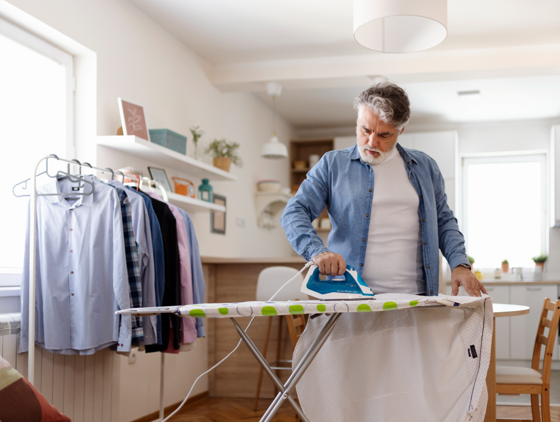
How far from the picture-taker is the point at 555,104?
201 inches

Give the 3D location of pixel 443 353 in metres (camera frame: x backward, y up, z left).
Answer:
(-1.42, -0.37, -0.42)

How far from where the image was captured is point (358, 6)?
2303 millimetres

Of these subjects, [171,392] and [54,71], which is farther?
[171,392]

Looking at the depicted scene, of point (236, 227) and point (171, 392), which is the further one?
point (236, 227)

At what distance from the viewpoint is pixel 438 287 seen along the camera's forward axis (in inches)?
66.2

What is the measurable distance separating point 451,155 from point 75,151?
3.92 meters

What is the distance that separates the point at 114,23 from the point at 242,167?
75.0 inches

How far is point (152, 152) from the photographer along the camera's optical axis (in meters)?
2.95

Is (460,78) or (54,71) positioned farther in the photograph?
(460,78)

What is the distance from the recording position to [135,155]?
3.05m

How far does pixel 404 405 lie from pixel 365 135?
2.48ft

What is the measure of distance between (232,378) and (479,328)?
2643mm

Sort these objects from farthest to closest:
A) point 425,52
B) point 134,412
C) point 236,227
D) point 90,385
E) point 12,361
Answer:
1. point 236,227
2. point 425,52
3. point 134,412
4. point 90,385
5. point 12,361

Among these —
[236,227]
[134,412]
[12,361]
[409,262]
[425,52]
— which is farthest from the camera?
[236,227]

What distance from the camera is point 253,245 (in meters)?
4.98

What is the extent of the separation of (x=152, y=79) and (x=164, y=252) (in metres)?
1.29

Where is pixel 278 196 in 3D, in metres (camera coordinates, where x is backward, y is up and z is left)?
(-5.00, 0.14, 0.01)

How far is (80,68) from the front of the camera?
2.80 m

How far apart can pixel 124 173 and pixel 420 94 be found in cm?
312

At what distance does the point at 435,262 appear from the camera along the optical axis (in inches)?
63.7

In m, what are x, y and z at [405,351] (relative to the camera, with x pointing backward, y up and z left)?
(-1.46, -0.37, -0.33)

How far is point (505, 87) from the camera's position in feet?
15.3
